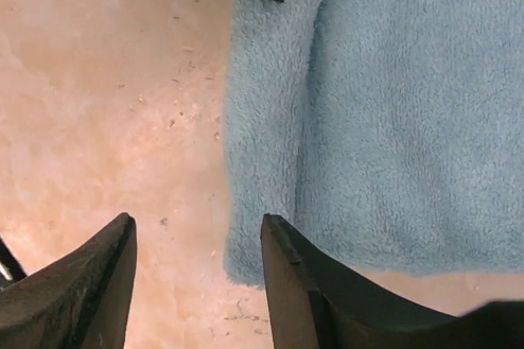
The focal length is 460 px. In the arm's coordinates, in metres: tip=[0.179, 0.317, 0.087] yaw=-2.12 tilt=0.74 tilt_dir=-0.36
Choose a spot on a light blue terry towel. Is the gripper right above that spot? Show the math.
Light blue terry towel: at (446, 92)
Going straight down, the gripper lands at: (224, 187)
Gap right in the image ≈ 0.090 m
Gap up in the image ≈ 0.042 m
Image right, in the arm's axes = (cos(yaw), sin(yaw)) = (cos(-2.12), sin(-2.12)) = (-0.522, -0.853)
Image up, in the arm's axes = (-sin(yaw), cos(yaw)) = (0.853, -0.522)
Move = gap right × image right + gap up × image up = 0.090 × (-0.522, -0.853) + 0.042 × (0.853, -0.522) = (-0.011, -0.099) m
Goal = tip + move = (0.179, 0.317) + (-0.011, -0.099) = (0.168, 0.218) m
Distance to move = √((-0.011)² + (-0.099)²) = 0.100 m
Lined up (within 0.02 m)? 0.100 ≥ 0.02, so no
